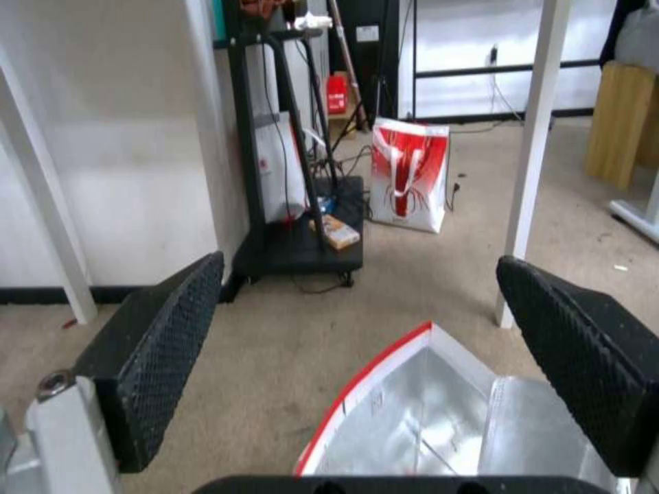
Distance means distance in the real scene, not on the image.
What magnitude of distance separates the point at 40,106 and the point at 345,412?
3.270ft

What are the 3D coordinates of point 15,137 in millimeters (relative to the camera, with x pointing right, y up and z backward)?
(-745, 201, -783)

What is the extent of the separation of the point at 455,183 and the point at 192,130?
126.5 cm

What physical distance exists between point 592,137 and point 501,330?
126.8 cm

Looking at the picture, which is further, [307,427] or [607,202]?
[607,202]

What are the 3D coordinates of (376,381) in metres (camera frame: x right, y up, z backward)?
(0.051, -0.108, -0.363)

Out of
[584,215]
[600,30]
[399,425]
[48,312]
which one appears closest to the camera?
[399,425]

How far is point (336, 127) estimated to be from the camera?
7.868 ft

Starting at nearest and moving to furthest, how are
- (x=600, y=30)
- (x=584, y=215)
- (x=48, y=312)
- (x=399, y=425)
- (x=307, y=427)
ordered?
1. (x=399, y=425)
2. (x=307, y=427)
3. (x=48, y=312)
4. (x=584, y=215)
5. (x=600, y=30)

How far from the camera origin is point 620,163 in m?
1.49

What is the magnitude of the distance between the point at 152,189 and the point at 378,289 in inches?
26.49

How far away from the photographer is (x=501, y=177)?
1677 mm

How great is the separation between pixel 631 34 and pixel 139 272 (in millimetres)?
1989

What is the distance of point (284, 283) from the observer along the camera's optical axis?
1.06 meters

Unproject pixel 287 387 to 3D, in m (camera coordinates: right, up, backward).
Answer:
(-0.096, -0.232, -0.749)

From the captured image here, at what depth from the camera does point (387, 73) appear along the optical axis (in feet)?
8.31

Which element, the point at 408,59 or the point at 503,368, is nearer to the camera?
the point at 503,368

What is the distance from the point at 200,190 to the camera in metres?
0.89

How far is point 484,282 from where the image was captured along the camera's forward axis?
3.303 ft

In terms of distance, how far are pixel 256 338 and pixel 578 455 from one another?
2.327 ft

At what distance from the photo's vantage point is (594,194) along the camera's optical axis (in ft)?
4.72

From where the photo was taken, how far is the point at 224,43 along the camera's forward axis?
2.961 ft

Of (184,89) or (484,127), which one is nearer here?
(184,89)
